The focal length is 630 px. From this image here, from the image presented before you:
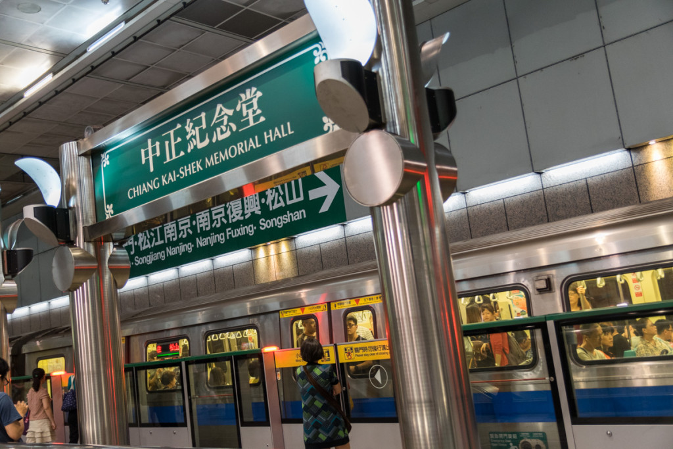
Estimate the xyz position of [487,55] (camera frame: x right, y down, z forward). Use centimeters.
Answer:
(216, -241, 891)

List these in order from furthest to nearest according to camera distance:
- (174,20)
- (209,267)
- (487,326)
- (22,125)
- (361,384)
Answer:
1. (209,267)
2. (22,125)
3. (174,20)
4. (361,384)
5. (487,326)

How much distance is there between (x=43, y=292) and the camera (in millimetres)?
17781

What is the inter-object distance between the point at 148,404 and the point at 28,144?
23.4 ft

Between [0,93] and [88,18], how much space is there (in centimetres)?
315

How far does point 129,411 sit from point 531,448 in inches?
233

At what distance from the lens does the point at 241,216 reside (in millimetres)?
10992

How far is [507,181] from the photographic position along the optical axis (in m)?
8.84

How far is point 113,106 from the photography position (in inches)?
441

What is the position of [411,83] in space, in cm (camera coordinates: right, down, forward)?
(20, -39, 171)

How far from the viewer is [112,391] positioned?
10.4 feet

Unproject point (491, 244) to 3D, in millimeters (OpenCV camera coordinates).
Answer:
(1589, 209, 6422)

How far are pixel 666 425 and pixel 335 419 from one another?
218 cm

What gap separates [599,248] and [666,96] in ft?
9.58

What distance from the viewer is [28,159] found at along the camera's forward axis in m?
3.36

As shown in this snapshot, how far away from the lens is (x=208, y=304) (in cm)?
940

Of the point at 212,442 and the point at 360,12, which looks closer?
the point at 360,12

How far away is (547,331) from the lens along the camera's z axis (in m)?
4.15

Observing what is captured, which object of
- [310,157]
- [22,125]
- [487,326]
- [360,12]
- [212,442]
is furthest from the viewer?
[22,125]

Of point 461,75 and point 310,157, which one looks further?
point 461,75

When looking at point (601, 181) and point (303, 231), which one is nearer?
point (601, 181)

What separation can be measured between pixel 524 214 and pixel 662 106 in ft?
7.28

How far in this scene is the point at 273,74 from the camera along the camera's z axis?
2.42m
